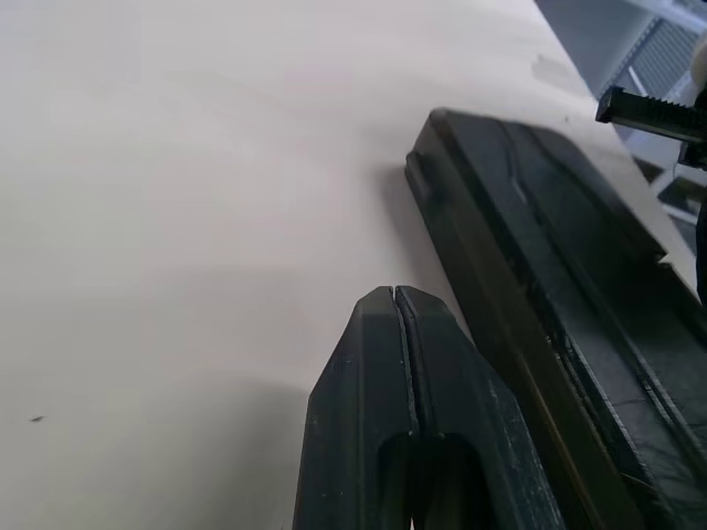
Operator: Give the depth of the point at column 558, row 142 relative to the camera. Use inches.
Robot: 7.3
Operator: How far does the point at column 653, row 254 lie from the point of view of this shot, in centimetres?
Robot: 14.7
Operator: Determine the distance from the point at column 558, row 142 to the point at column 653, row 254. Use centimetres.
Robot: 6.4
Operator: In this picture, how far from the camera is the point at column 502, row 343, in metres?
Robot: 0.123
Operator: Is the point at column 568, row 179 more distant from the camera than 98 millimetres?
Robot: yes
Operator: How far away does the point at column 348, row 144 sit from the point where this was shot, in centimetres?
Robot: 18.0
